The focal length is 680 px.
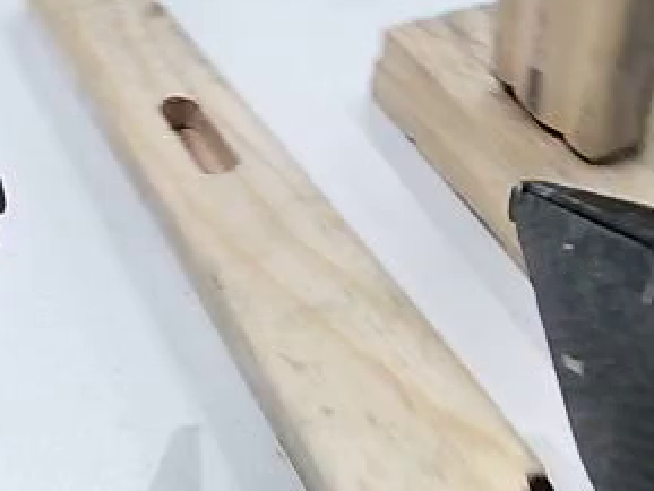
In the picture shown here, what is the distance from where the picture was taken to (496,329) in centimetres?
17.6

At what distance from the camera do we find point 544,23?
0.167 m

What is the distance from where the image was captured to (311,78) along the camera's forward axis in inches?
8.91

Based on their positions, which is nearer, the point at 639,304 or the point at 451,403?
the point at 639,304

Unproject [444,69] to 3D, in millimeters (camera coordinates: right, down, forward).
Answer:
(34, -52, 198)

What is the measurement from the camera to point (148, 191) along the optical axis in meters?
0.170

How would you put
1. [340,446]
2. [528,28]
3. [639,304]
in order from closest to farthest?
[639,304] < [340,446] < [528,28]

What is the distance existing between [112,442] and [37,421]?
1.7 centimetres

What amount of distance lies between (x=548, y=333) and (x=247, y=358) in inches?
2.74

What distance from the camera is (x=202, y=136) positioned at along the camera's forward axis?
179 mm

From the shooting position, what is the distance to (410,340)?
0.478 feet

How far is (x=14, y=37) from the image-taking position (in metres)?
0.224

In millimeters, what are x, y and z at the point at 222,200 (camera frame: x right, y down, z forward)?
(-25, -11, 163)

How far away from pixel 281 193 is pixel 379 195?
0.134 ft

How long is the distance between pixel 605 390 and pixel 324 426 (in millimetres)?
64

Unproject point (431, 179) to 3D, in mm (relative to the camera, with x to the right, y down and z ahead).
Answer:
(31, -20, 204)

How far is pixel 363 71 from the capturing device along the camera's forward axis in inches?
9.11

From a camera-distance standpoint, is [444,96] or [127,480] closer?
[127,480]

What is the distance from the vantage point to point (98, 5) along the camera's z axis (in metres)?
0.206

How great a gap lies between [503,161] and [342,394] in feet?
0.259

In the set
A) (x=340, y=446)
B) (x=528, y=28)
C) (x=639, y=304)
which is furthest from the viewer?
(x=528, y=28)

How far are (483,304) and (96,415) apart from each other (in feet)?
0.317
